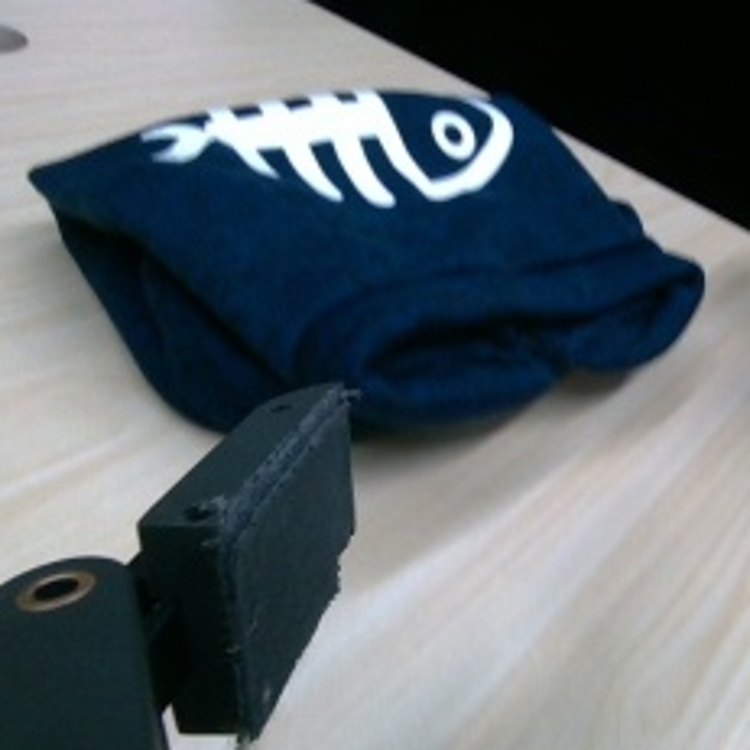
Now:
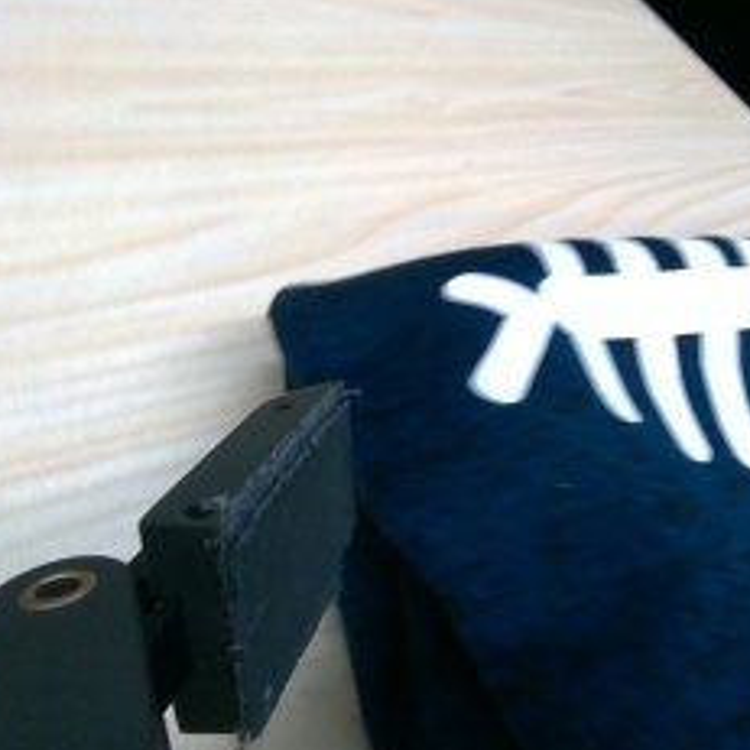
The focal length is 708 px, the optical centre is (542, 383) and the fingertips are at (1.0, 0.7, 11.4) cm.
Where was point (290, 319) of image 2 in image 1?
[49, 179]
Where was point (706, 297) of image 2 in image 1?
[329, 120]
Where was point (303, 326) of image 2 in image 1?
[58, 180]
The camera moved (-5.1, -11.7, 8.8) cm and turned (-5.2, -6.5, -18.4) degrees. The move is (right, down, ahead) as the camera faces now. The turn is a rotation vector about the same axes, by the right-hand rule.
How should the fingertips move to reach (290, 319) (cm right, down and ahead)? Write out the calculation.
Same point in image 1: (49, 179)
Lens distortion: small
With the camera's turn undone = (49, 179) rotated by (5.2, 6.5, 18.4) degrees = (237, -7)
Disparity in y = -7 − 319 = -326 px
Pixels from centre = -7 − 383 = -390 px
Depth = (focal length × move down − pixels from centre × move ahead) / disparity = (708 × (-11.7) − (-390) × 8.8) / (-326) = (-8283.6 − (-3432)) / (-326) = -4851.6 / (-326) = 14.9 cm
Right of the camera = (x − centre x) × depth / focal length = (290 − 542) × 14.9 / 708 = -5.3 cm
Down from the camera = (y − centre y) × depth / focal length = (319 − 383) × 14.9 / 708 = -1.3 cm
From the fingertips = (right, down, depth) − fingertips = (-5.3, -1.3, 14.9) − (1.0, 0.7, 11.4) = (-6.3, -2.0, 3.5) cm
Would the fingertips close on that exact spot? no
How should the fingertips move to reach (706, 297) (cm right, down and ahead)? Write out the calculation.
Same point in image 1: (329, 120)
Lens distortion: small
With the camera's turn undone = (329, 120) rotated by (5.2, 6.5, 18.4) degrees = (511, 8)
Disparity in y = 8 − 297 = -289 px
Pixels from centre = 8 − 383 = -375 px
Depth = (focal length × move down − pixels from centre × move ahead) / disparity = (708 × (-11.7) − (-375) × 8.8) / (-289) = (-8283.6 − (-3300)) / (-289) = -4983.6 / (-289) = 17.2 cm
Right of the camera = (x − centre x) × depth / focal length = (706 − 542) × 17.2 / 708 = 4.0 cm
Down from the camera = (y − centre y) × depth / focal length = (297 − 383) × 17.2 / 708 = -2.1 cm
From the fingertips = (right, down, depth) − fingertips = (4.0, -2.1, 17.2) − (1.0, 0.7, 11.4) = (3.0, -2.8, 5.8) cm
Would the fingertips close on that exact spot? no
